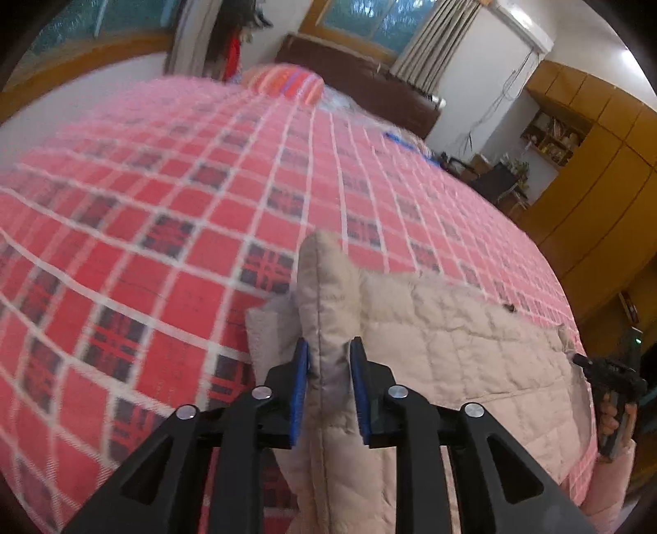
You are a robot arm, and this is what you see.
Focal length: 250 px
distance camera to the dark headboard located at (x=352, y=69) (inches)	73.0
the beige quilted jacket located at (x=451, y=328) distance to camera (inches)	7.2
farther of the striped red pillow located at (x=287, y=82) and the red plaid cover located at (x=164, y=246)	striped red pillow
